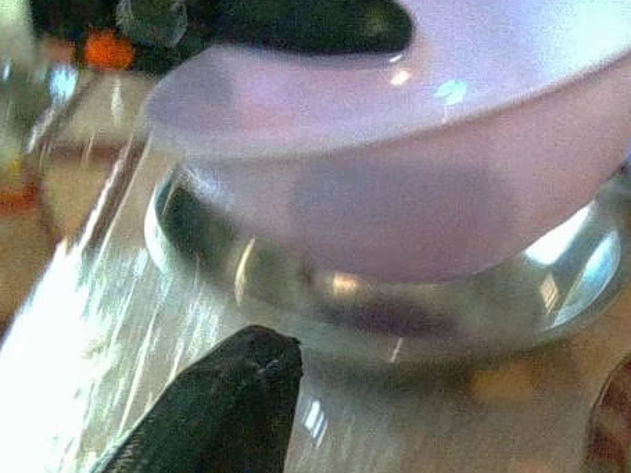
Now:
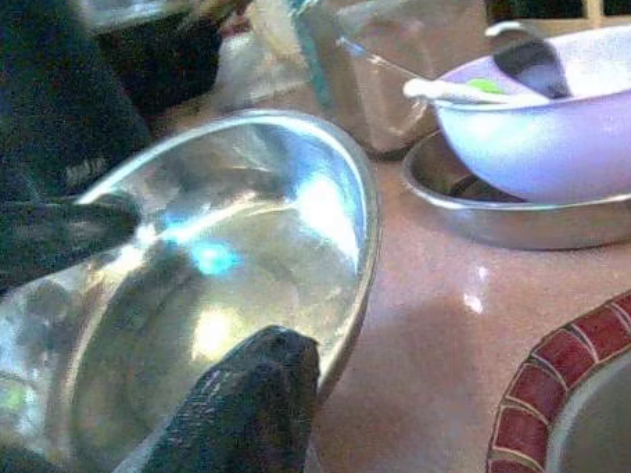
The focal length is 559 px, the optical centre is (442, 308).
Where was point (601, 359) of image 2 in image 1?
out of view
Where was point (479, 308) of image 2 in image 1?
hidden
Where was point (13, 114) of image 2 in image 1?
out of view
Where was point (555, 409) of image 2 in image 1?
out of view
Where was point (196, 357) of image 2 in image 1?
hidden
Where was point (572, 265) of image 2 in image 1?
out of view
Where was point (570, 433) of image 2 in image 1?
out of view
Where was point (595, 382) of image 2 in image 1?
out of view
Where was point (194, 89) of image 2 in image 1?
out of view
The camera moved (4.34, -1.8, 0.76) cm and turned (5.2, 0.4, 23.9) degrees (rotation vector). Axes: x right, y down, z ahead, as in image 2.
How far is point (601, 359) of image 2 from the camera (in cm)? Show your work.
Same point in image 1: out of view, so can't triangulate
Depth by eye ≈ 19.2 cm
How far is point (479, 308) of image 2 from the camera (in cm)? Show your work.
Same point in image 1: hidden, so can't triangulate
Depth by eye ≈ 22.1 cm
